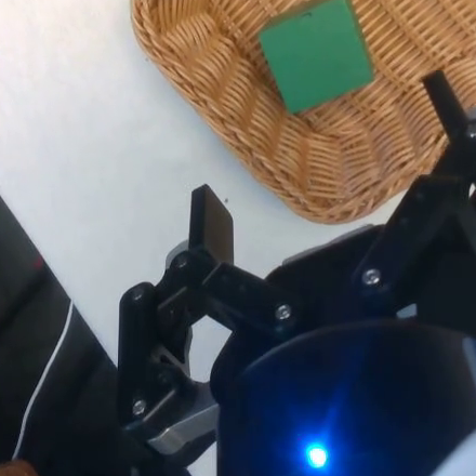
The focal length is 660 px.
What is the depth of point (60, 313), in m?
1.431
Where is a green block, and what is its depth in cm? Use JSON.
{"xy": [316, 51], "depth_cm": 36.0}
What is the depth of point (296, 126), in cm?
43.2
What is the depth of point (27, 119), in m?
0.489
